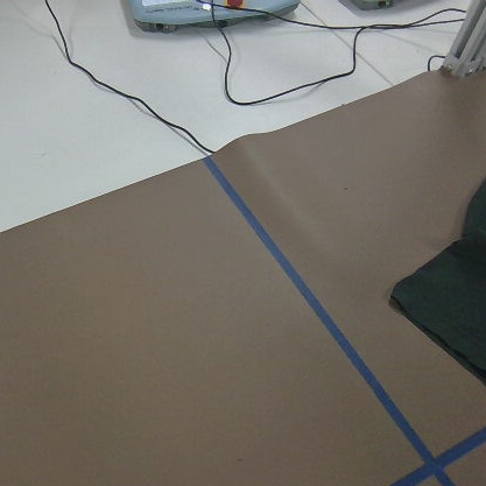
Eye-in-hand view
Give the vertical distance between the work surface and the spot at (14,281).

0.0 cm

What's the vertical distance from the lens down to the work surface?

46.7 cm

